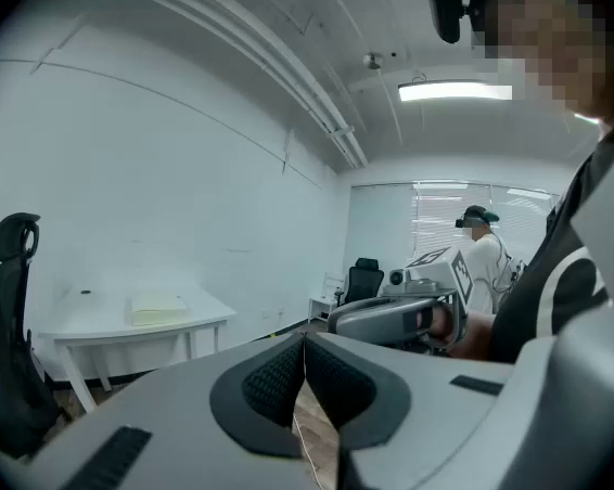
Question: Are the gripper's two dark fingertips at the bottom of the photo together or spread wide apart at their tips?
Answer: Together at the tips

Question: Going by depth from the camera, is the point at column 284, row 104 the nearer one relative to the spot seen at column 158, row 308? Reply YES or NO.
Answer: NO

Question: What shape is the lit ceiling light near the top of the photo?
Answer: The ceiling light is a long rectangle.

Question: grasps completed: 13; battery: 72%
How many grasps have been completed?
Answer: 13 grasps have been completed.

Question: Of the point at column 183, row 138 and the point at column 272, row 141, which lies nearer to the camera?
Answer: the point at column 183, row 138

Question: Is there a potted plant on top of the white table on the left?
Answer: No, there is no potted plant on that table.

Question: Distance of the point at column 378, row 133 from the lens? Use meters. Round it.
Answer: approx. 2.5 m

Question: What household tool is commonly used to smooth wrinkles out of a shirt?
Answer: An iron

